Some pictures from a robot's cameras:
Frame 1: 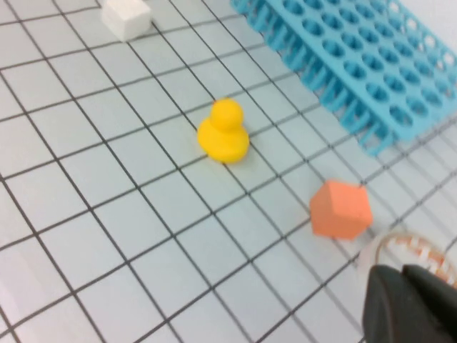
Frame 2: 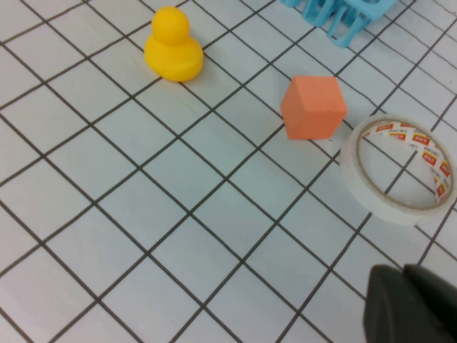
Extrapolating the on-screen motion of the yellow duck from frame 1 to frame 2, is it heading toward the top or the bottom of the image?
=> The top
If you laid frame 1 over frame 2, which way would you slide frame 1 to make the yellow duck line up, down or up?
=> Up
